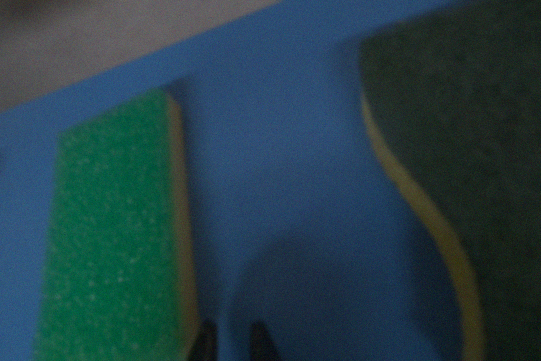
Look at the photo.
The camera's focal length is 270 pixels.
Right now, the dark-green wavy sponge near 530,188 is 0.094 m from the gripper tips.
